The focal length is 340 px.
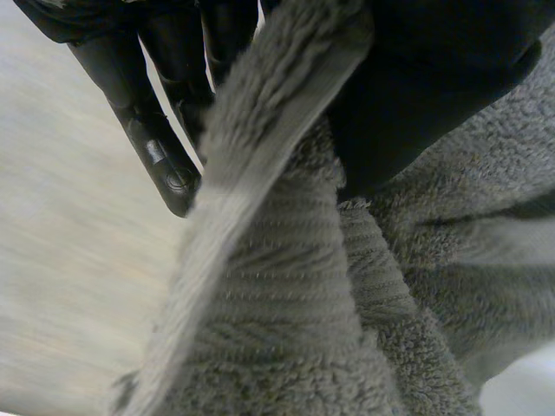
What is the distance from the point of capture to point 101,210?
53.6cm

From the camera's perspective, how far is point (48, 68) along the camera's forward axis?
49.0cm

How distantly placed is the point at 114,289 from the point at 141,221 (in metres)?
0.118

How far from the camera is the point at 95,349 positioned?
0.548 metres

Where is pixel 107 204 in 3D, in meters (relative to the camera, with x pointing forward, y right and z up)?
(0.540, -0.271, 0.010)

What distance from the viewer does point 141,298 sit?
1.882ft

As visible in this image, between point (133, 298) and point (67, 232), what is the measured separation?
0.148 metres

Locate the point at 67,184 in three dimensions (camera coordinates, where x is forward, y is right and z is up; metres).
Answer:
(0.512, -0.320, 0.041)

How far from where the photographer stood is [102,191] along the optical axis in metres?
0.535

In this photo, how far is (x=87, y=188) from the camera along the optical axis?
1.721 feet

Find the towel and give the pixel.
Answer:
(277, 286)

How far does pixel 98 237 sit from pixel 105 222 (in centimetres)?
2.7

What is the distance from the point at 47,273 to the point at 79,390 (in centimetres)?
19.9

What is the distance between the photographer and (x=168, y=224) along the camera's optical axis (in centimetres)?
58.4

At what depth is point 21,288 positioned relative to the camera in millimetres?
496
